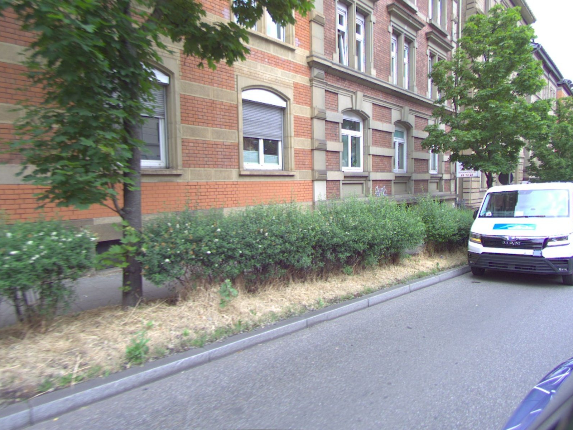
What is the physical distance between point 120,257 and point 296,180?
279 inches

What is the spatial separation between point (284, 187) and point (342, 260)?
12.2 feet

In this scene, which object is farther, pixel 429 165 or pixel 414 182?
pixel 429 165

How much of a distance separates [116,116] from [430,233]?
865 cm

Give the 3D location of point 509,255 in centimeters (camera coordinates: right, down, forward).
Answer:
(485, 85, 818)

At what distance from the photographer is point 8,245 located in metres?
2.85

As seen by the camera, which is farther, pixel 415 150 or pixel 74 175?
pixel 415 150

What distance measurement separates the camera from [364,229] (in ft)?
22.2

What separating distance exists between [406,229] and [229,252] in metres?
4.76

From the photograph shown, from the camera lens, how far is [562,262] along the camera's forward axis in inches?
303

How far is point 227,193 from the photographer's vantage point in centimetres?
861

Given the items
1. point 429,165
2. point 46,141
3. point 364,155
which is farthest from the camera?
point 429,165

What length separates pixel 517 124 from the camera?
1285 centimetres

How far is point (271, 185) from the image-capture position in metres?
9.69

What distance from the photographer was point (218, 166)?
27.4 feet

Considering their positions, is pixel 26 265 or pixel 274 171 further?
pixel 274 171

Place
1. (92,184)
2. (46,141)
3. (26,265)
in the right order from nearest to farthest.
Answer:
(26,265) < (46,141) < (92,184)

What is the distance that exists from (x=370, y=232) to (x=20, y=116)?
18.5 feet

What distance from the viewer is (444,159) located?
62.3ft

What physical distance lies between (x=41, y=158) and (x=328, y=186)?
9032mm

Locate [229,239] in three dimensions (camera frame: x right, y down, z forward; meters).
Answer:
(-0.74, 0.30, 4.53)

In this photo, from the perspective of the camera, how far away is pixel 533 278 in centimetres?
857

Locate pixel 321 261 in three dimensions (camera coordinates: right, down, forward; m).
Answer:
(0.59, 0.78, 6.27)
